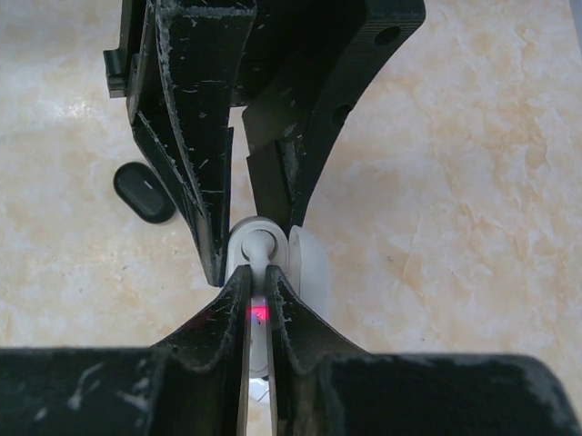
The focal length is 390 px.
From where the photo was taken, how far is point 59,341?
0.353 m

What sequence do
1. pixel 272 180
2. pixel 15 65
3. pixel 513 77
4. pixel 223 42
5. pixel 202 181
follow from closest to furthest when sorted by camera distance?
pixel 223 42 < pixel 202 181 < pixel 272 180 < pixel 15 65 < pixel 513 77

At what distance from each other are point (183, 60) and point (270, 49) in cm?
4.6

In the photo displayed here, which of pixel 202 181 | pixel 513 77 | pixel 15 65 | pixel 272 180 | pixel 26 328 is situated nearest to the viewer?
pixel 202 181

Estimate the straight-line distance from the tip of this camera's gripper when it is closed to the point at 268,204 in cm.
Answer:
3.7

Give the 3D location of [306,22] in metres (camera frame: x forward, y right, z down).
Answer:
(0.121, 0.004, -0.060)

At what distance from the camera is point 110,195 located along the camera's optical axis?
1.225ft

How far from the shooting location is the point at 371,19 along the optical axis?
10.4cm

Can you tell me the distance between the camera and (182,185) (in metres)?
0.164

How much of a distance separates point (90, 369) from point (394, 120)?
426 millimetres

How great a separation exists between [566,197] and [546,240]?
5.4 centimetres

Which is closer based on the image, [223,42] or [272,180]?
[223,42]

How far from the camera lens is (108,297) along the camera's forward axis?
0.363 m

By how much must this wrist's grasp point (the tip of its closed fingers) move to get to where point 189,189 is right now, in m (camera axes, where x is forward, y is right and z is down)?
(0.003, -0.028, -0.033)

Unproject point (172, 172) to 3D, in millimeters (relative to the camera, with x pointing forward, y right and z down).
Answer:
(164, -50, -19)

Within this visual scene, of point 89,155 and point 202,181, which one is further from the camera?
point 89,155

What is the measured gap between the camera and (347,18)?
0.359 feet

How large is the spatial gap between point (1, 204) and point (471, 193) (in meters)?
0.472

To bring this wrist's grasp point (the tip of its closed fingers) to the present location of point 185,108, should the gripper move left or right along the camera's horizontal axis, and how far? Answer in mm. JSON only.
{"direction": "left", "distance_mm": 18}

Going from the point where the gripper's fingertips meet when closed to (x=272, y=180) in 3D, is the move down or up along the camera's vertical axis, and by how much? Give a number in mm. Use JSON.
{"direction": "up", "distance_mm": 37}

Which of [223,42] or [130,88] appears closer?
[223,42]

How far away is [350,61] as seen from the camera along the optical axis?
118mm

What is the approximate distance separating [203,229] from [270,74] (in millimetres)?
65

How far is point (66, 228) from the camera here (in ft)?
1.196

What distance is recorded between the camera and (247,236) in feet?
0.503

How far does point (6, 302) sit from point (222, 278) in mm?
304

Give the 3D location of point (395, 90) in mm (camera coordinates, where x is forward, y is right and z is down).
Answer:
(426, 110, -136)
